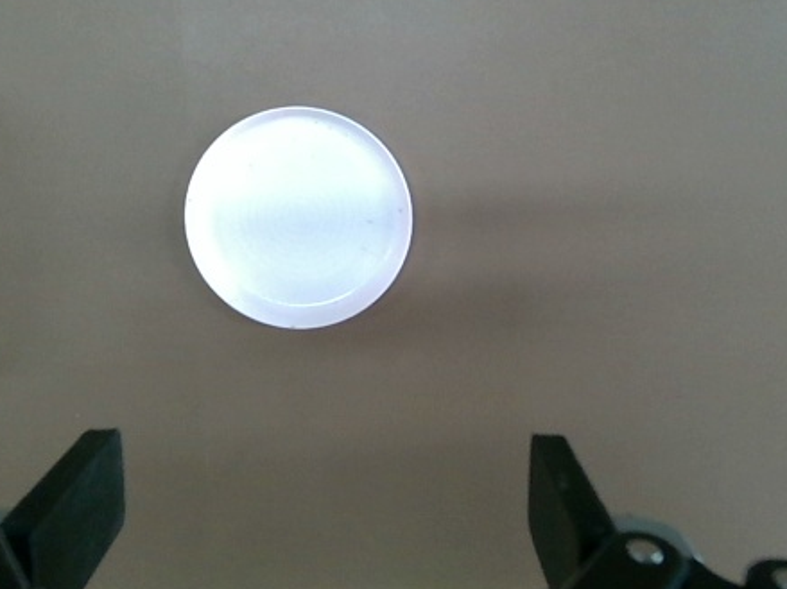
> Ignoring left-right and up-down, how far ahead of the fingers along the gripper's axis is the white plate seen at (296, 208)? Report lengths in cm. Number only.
42.0
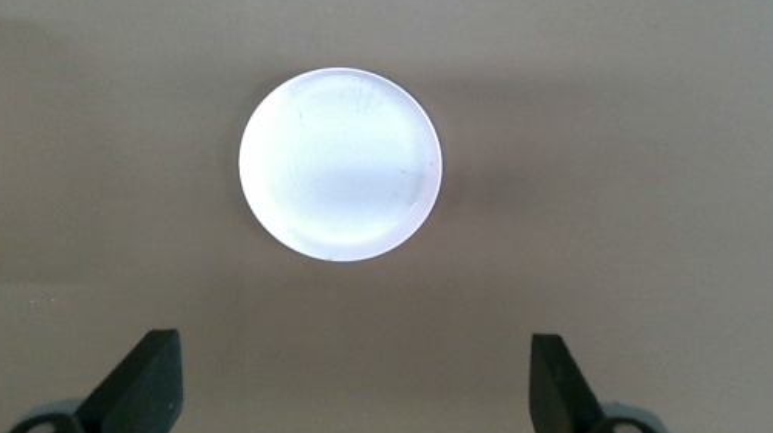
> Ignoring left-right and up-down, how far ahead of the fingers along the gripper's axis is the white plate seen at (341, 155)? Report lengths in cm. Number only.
39.6
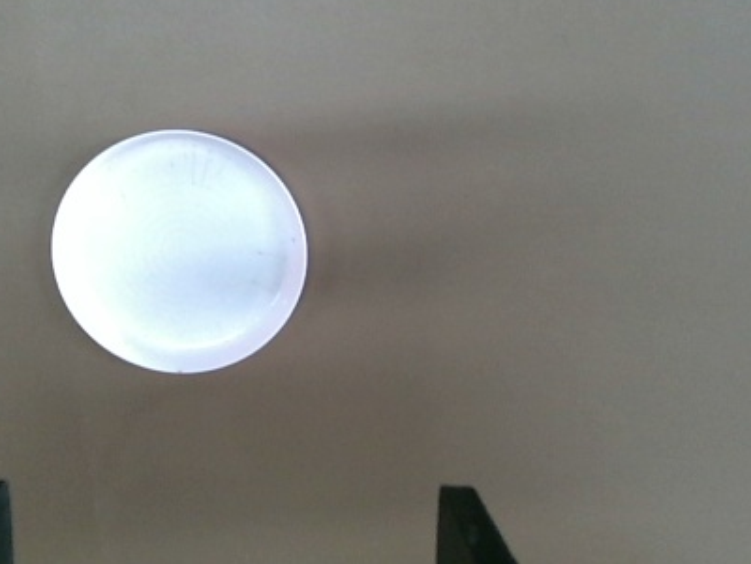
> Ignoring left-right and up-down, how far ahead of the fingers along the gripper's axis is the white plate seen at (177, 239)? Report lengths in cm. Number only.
38.3
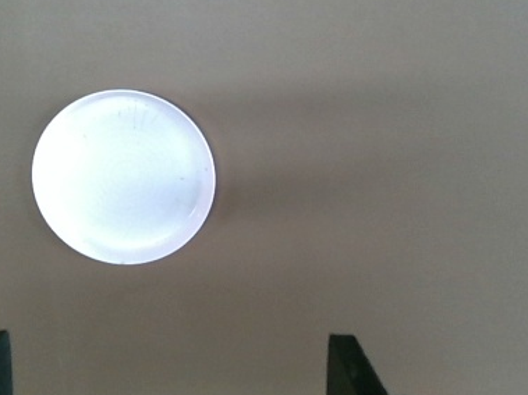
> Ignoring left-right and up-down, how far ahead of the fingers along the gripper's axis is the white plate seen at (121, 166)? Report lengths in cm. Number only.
39.9
